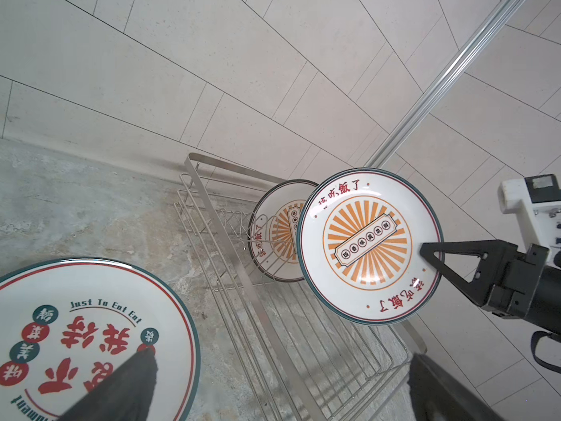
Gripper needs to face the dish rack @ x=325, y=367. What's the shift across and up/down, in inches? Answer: Right 3.0 inches, then down 12.8 inches
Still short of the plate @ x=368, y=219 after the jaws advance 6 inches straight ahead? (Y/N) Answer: Y
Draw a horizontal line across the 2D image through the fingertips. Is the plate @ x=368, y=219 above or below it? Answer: Above
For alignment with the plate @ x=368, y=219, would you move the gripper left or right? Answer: Right
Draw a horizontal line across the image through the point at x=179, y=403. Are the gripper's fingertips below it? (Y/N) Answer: N
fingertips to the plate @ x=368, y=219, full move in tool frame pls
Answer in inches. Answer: Right 4.6 inches, then down 3.2 inches, then forward 9.6 inches
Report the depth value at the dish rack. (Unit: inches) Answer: 17.3 inches
